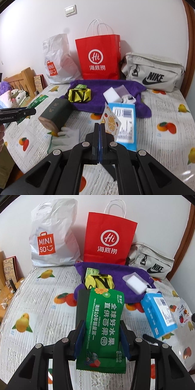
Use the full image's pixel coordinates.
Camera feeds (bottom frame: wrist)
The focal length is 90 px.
Along the camera's viewing axis, the bed at pixel (43, 315) is 23.5 cm out.
The estimated depth of the spot at (109, 366) from the camera is 7.4 cm.
Looking through the camera, the green wipes pack at pixel (104, 327) is about 10.5 cm away.
The scene depth at the spot at (68, 291) is 31.6 cm.
